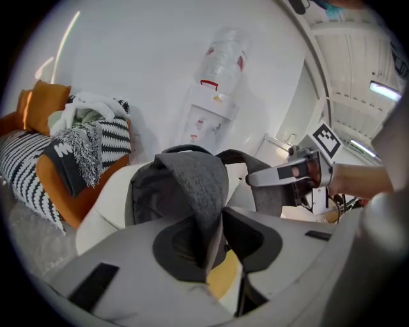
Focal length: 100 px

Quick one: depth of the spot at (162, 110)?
62.5 centimeters.

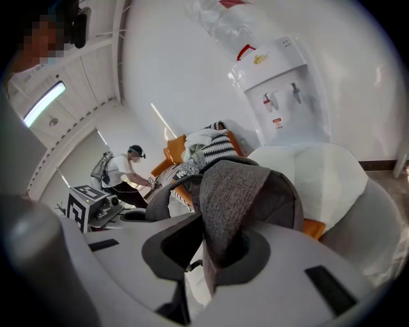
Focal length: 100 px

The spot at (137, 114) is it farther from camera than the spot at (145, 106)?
Yes.

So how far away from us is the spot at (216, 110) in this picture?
77.5 centimeters.

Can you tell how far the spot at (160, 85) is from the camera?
92.2 centimeters.

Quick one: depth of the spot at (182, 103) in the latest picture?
93.2 centimeters.

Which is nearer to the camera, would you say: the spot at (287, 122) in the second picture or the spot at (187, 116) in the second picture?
The spot at (287, 122) in the second picture.

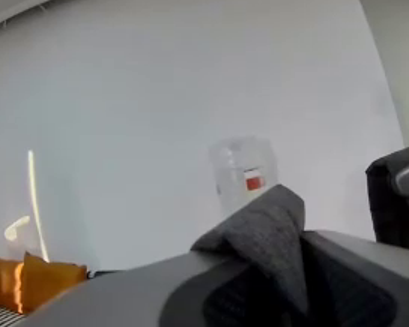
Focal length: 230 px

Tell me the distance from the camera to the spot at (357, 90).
116.3 centimeters.

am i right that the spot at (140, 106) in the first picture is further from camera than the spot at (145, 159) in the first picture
No.

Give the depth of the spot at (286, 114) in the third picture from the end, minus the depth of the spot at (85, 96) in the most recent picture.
-50.8 centimeters.

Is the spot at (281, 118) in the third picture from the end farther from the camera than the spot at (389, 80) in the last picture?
No.

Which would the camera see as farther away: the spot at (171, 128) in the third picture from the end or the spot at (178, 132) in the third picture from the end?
The spot at (171, 128) in the third picture from the end.

